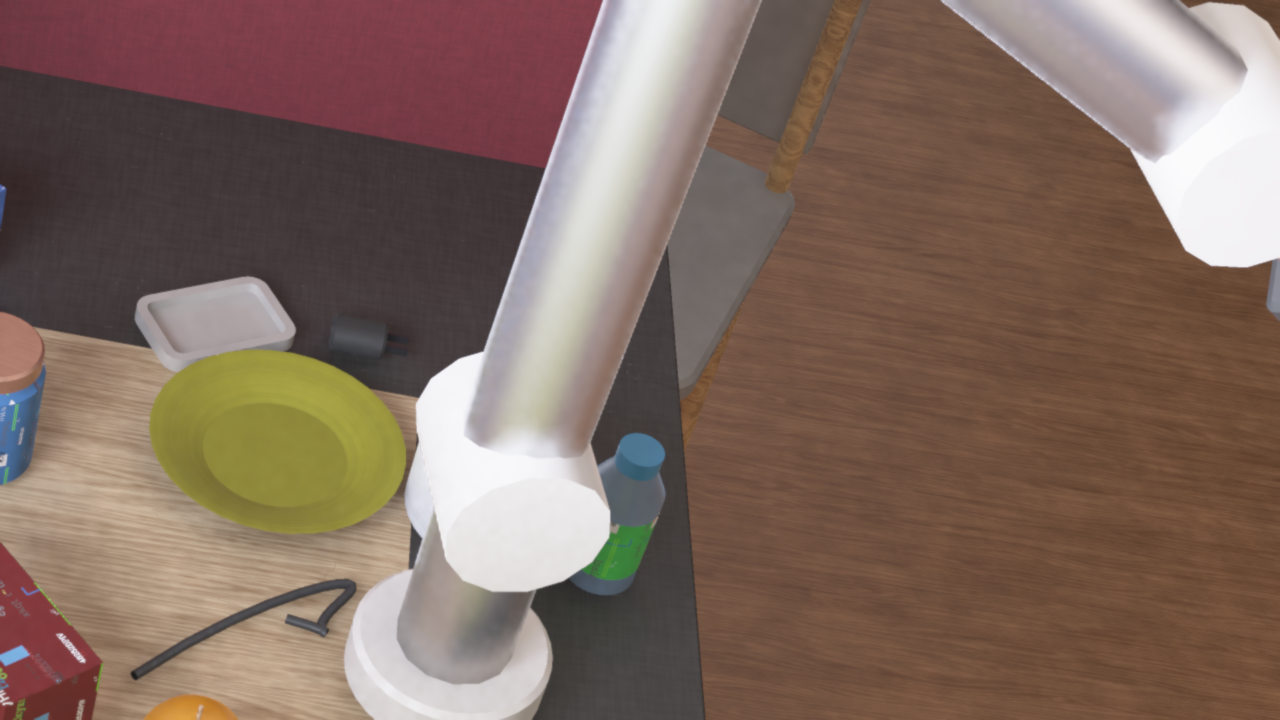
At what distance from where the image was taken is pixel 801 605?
3125mm

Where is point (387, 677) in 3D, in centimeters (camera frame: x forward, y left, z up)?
(157.0, 15.2, -19.1)

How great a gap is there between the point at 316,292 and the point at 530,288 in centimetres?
50.0

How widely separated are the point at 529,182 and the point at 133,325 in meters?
0.370

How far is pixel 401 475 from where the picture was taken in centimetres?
172.3

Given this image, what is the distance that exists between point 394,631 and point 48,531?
0.751ft

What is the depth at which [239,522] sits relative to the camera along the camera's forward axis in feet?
5.423

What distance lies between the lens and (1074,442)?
3492 mm

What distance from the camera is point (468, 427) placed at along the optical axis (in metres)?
1.471

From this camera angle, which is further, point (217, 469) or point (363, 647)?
point (217, 469)

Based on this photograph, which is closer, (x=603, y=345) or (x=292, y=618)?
(x=603, y=345)

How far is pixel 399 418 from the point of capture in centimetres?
178.9

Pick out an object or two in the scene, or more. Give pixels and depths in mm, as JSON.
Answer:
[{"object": "bottle", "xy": [628, 514], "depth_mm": 1669}]

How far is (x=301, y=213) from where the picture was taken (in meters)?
1.921

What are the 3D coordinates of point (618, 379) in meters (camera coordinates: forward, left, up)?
(1.881, 0.015, -0.014)

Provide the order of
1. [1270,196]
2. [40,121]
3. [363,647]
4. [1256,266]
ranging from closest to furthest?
[1270,196] → [363,647] → [40,121] → [1256,266]

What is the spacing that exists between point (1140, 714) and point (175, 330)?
1698 mm

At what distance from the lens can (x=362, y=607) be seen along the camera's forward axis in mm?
1607
